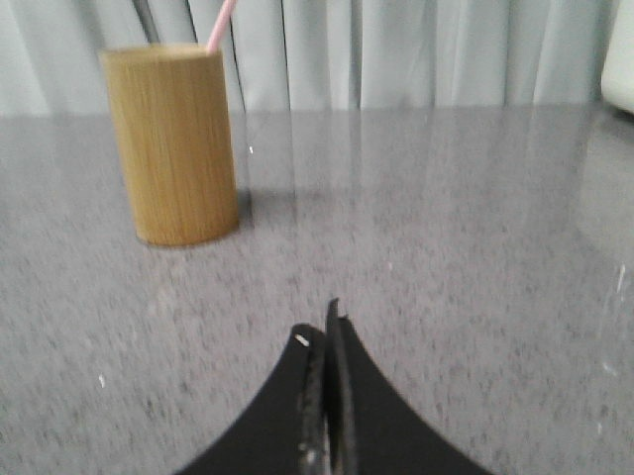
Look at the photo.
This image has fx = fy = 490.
Would the hand remain short of the cup at <165, 89> following a 10 centimeters forward move along its axis? Reply YES or NO.
YES
The cup at <165, 89> is the target. How far do I shift sideways and vertically to align?
left by 9.9 centimeters; up by 4.3 centimeters
